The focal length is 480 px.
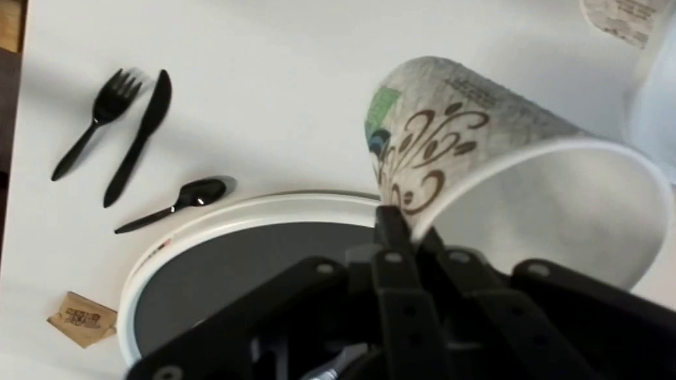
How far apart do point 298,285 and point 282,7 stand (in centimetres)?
28.3

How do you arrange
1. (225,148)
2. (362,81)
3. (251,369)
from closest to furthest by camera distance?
(251,369), (362,81), (225,148)

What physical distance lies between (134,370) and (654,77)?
0.28 m

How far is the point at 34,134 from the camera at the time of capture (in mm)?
404

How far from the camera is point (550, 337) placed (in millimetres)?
92

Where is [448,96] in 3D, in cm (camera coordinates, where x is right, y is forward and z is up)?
(4.0, 17.8, 3.4)

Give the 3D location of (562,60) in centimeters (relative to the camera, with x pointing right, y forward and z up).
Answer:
(17.7, 39.2, 10.3)

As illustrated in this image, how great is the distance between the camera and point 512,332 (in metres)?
0.09

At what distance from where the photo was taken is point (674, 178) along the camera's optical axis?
0.29m

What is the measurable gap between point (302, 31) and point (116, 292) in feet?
1.26

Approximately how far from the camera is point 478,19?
1.194 feet

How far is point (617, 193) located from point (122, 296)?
0.47 metres

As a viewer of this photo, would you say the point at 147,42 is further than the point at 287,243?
No

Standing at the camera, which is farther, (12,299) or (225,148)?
(12,299)

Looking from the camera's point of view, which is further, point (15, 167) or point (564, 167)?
point (15, 167)

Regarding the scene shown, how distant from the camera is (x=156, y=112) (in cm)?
39.5

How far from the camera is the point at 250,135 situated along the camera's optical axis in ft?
1.37

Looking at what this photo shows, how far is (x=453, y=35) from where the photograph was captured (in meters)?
0.37

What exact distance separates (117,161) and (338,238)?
8.70 inches

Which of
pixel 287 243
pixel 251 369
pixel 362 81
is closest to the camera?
pixel 251 369

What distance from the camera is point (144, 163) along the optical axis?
43.0cm

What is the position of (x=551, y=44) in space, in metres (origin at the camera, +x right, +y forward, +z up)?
(0.165, 0.382, 0.113)

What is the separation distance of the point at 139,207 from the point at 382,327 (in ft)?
1.39
